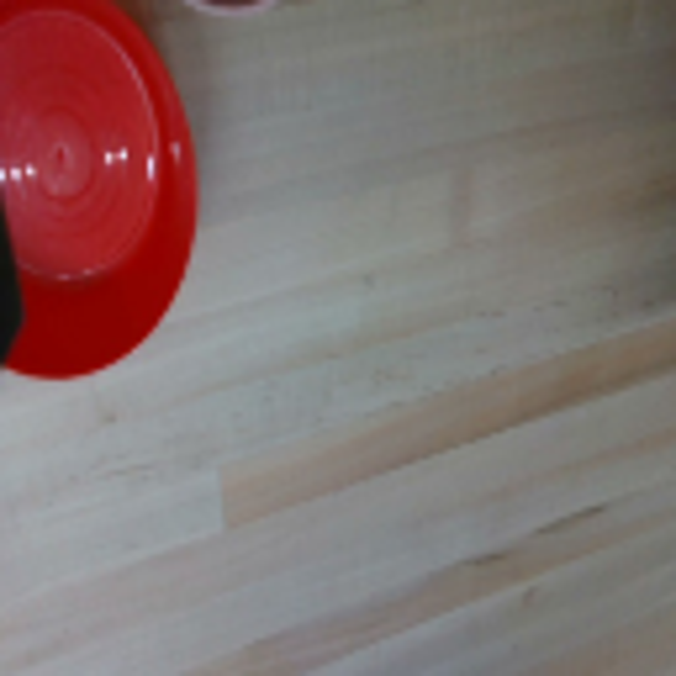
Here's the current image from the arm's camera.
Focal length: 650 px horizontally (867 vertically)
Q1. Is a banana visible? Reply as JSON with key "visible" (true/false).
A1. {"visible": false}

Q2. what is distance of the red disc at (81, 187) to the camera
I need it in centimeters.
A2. 33.7

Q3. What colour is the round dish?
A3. Red

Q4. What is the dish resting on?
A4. The dish is on a wooden surface.

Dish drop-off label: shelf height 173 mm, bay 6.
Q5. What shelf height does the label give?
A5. The label gives a shelf height of 173 mm.

